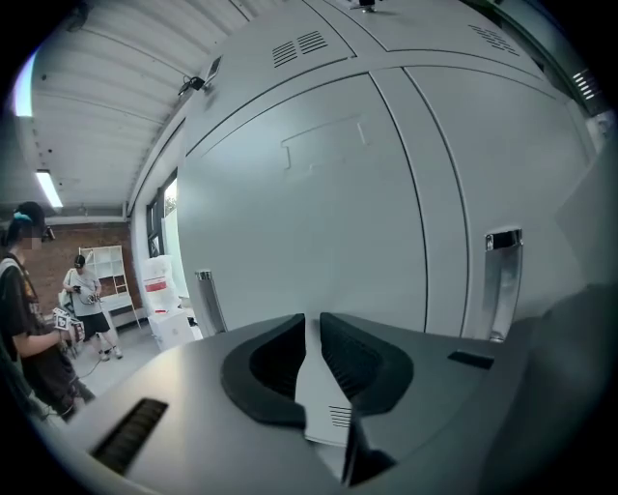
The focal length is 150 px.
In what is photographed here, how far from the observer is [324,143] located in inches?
3.55

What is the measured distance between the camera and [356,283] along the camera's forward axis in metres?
0.092

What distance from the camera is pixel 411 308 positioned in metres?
0.080

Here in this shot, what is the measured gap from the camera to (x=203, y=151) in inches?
5.58

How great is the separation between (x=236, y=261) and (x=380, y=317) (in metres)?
0.130

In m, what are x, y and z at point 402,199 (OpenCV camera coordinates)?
(0.055, -0.028, 0.077)

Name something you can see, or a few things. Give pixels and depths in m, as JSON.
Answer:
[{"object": "flat door panel", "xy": [309, 214], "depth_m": 0.099}]

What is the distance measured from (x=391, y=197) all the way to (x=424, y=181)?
24 millimetres

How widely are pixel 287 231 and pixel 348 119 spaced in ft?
0.307

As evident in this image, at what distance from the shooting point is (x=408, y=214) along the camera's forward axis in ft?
0.252

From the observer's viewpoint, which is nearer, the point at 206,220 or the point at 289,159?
the point at 289,159

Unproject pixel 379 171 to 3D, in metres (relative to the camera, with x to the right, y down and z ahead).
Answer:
(0.043, -0.046, 0.080)

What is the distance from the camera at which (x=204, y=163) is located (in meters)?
0.141

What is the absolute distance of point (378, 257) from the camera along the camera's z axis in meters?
0.086

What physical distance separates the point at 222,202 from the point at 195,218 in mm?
60

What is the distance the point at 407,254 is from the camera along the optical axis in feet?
0.260

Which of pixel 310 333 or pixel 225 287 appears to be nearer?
pixel 310 333

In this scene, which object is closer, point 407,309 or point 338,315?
point 407,309
